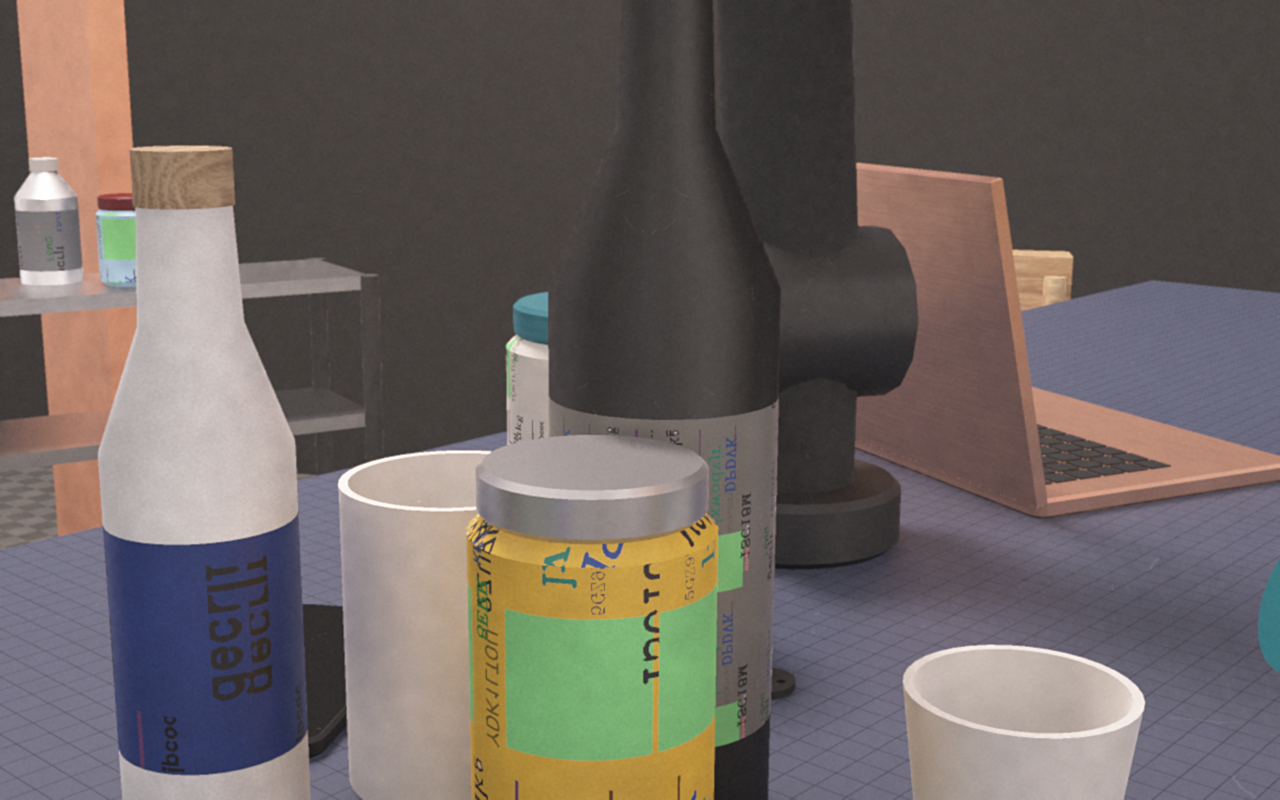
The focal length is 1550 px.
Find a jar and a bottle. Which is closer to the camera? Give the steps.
Jar: pixel (592, 622), depth ≈ 41.4 cm
Bottle: pixel (200, 514), depth ≈ 46.4 cm
Comparison: 41.4 < 46.4
Closer: jar
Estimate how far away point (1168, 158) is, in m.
3.474
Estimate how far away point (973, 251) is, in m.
0.864
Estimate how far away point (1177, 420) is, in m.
1.148
